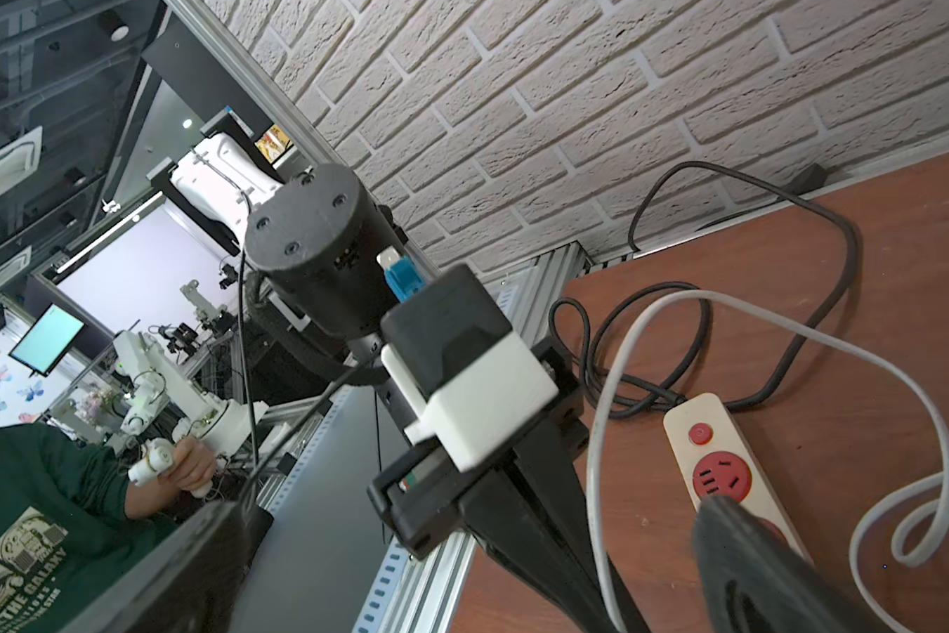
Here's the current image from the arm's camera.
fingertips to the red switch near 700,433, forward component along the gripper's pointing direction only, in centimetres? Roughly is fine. 20
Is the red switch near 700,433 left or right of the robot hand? right
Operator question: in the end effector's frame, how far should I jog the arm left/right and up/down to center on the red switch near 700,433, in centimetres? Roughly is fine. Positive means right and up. [17, -18]
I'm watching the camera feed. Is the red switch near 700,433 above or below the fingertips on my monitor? above
